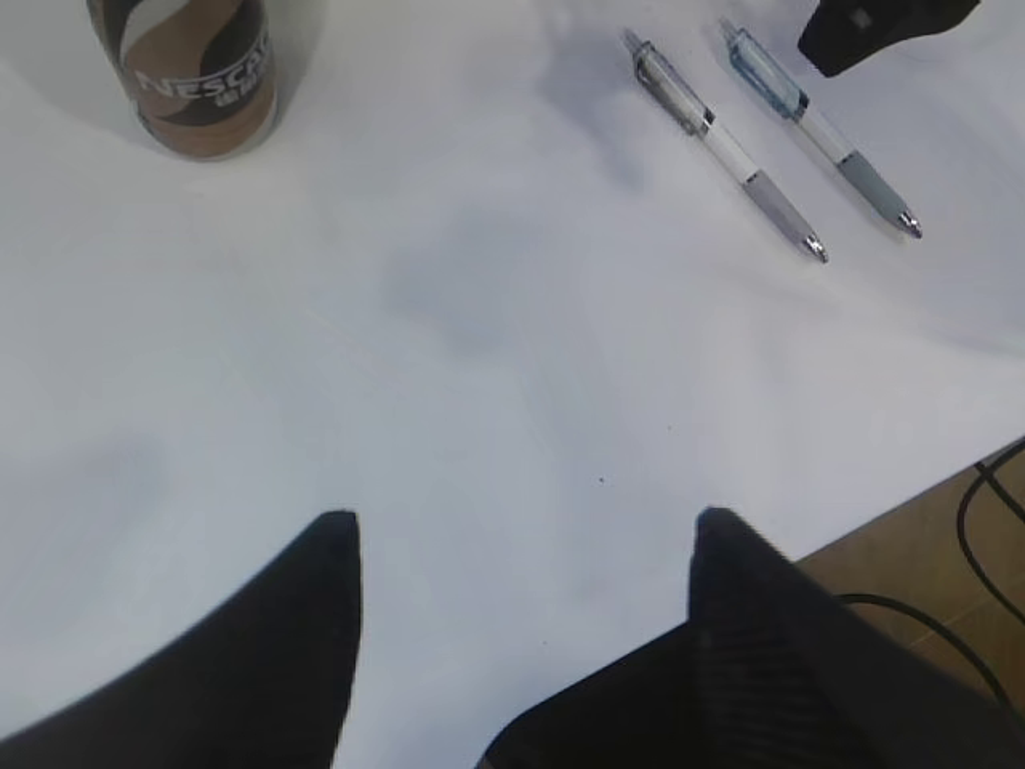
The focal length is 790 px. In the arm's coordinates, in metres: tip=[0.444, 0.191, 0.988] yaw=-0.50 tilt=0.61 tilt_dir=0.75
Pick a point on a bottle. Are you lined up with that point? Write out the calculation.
Bottle: pixel (194, 60)
Going straight down, the gripper lands at: (408, 538)
Gap right in the image ≈ -0.084 m
Gap up in the image ≈ 0.158 m
Image right, in the arm's axes = (cos(yaw), sin(yaw)) = (cos(-0.50), sin(-0.50)) = (0.878, -0.479)
Image up, in the arm's axes = (-sin(yaw), cos(yaw)) = (0.479, 0.878)
Move = gap right · image right + gap up · image up = -0.084 · (0.878, -0.479) + 0.158 · (0.479, 0.878) = (0.002, 0.179) m
Target = tip + move = (0.444, 0.191) + (0.002, 0.179) = (0.446, 0.370) m
Length of the move = √(0.002² + 0.179²) = 0.179 m
Lined up (within 0.02 m)? 0.179 ≥ 0.02, so no
